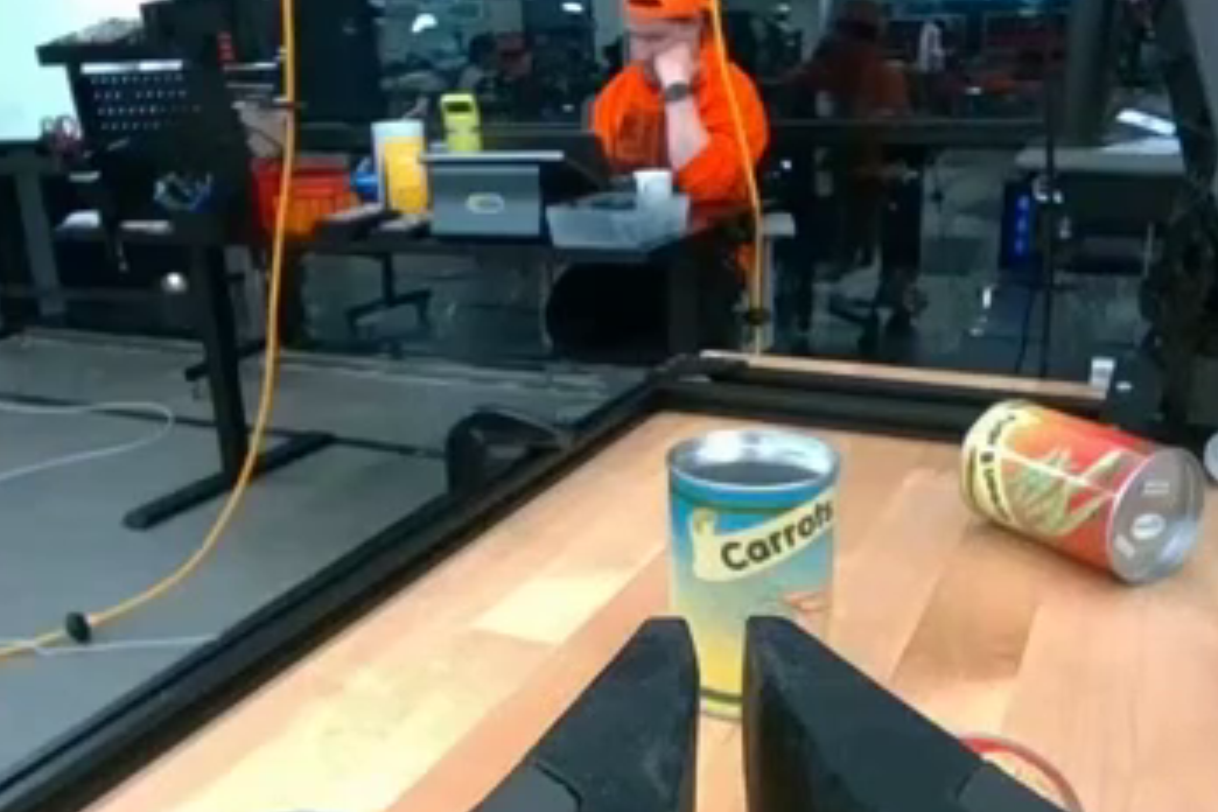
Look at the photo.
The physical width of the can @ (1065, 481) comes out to 6.6 cm.
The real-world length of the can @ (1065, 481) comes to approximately 11.9 cm.
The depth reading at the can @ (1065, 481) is 55.8 cm.
